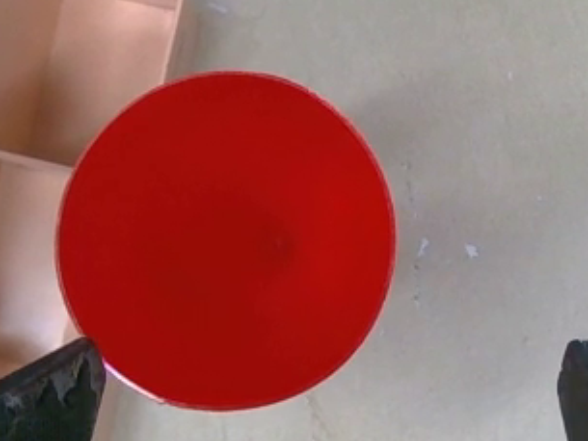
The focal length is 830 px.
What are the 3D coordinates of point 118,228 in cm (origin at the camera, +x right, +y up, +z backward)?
(-4.6, -0.2, -22.8)

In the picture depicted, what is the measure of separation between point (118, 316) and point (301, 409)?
16.4 cm

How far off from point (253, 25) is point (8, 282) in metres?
0.150

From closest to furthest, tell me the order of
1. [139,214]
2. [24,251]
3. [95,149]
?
[95,149] < [139,214] < [24,251]

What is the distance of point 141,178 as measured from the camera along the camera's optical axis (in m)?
0.232

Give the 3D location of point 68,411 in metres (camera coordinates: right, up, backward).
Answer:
(-0.035, -0.030, -0.136)

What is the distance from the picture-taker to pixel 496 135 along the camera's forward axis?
0.366 metres

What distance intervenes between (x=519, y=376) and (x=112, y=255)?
8.26 inches

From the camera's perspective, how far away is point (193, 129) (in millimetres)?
230

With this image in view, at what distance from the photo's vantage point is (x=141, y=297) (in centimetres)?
23.3

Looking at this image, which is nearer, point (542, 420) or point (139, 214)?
point (139, 214)

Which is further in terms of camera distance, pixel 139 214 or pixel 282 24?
pixel 282 24

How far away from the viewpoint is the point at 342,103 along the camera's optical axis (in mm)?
371

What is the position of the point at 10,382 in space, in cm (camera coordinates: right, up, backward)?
(-4.0, -2.3, -12.4)

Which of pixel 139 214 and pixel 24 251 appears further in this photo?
pixel 24 251

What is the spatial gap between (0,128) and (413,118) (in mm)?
171

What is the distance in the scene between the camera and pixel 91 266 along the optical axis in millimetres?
217

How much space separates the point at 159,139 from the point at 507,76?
19.9cm

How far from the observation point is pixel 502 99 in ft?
1.203

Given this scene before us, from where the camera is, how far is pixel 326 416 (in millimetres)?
365

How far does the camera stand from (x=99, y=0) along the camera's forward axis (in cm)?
37.5

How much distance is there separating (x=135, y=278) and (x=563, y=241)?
0.686 ft

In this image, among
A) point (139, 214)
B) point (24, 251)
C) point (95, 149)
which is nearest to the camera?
point (95, 149)
